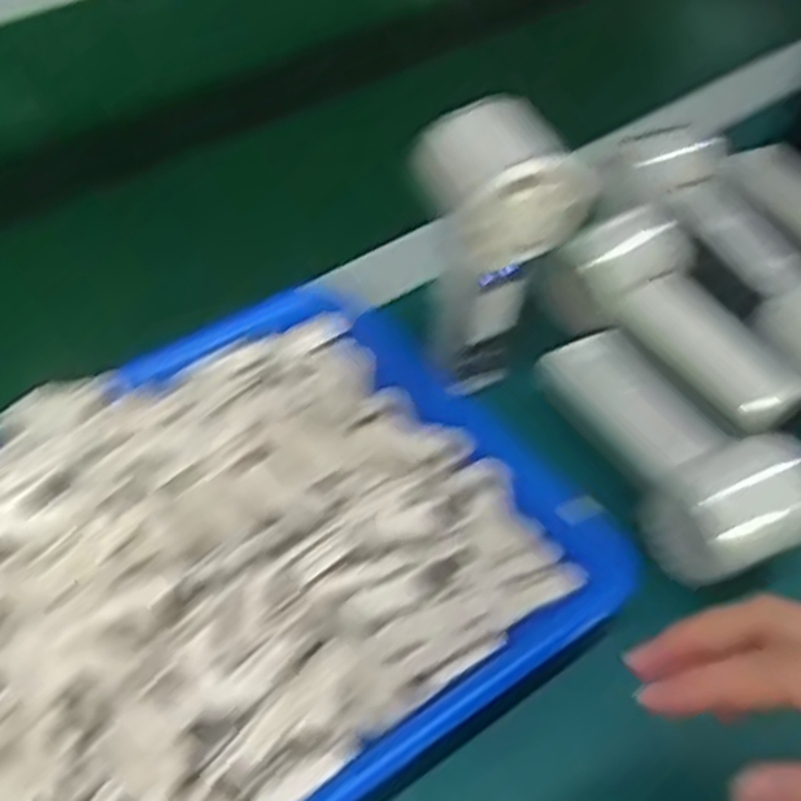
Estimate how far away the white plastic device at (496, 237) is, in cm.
49.9
